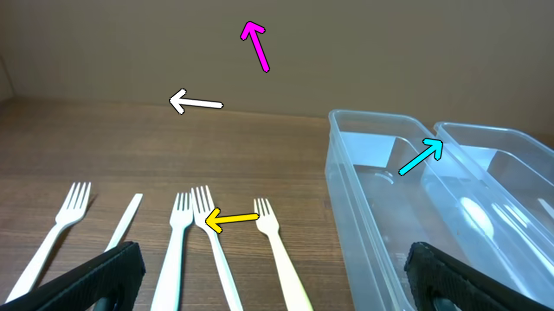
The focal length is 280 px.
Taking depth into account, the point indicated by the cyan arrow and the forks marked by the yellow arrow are 30.5cm apart.
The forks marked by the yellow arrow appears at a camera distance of 33.4cm.
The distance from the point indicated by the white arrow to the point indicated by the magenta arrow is 23.1cm.
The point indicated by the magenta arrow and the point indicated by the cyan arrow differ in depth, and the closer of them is the point indicated by the cyan arrow.
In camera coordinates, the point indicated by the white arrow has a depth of 60.8cm.
